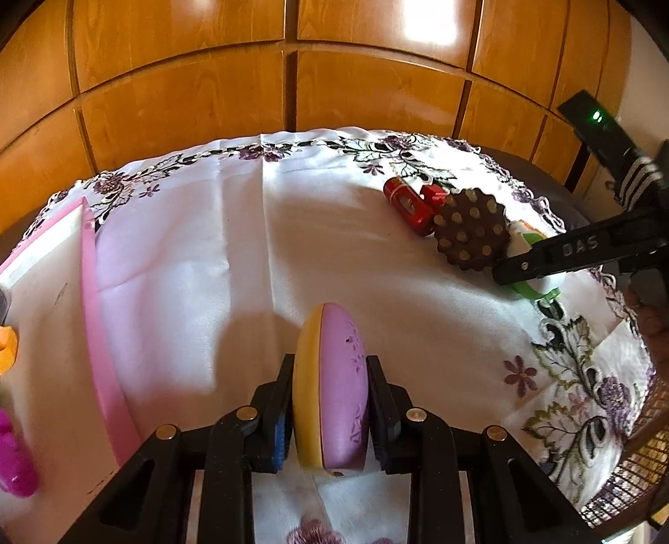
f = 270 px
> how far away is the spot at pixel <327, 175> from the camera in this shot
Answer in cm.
About 28.7 cm from the camera.
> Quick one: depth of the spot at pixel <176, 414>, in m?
Close to 0.101 m.
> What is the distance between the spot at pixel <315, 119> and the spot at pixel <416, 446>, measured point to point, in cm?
51.0 cm or so.
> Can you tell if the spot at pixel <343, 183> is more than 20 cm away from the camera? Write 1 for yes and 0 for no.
1
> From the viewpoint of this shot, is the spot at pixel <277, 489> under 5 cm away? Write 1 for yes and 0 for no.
0
